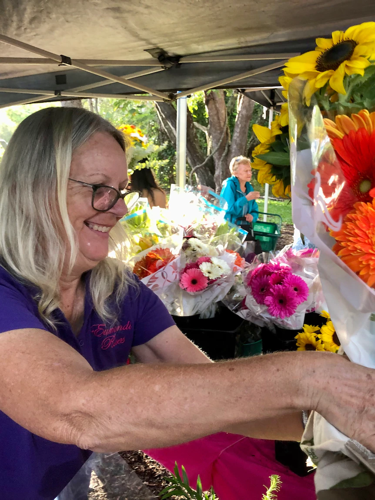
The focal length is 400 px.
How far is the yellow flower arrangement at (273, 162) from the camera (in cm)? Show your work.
Endpoints: (276, 116), (278, 197)
True size ≈ 15.7 cm
Size in pixels = √((278 − 276)² + (197 − 116)²) = 81 px
Depth = focal length × true size ÷ size in pixels = 400 × 15.7 ÷ 81 = 77.5 cm
